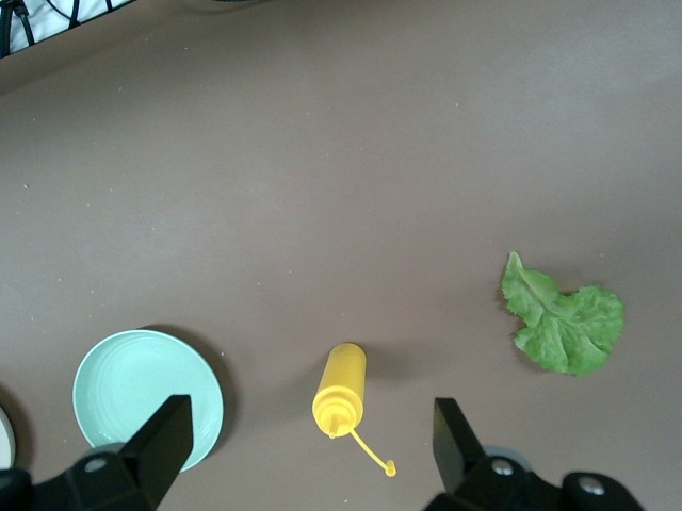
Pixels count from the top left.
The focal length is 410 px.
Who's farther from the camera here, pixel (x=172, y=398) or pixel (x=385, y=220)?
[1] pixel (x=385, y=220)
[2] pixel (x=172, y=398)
[1]

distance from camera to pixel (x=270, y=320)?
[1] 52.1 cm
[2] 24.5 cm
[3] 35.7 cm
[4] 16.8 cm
[1]

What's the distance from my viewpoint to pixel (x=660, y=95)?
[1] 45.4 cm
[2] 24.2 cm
[1]

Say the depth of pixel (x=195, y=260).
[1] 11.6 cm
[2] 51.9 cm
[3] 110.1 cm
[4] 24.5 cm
[2]

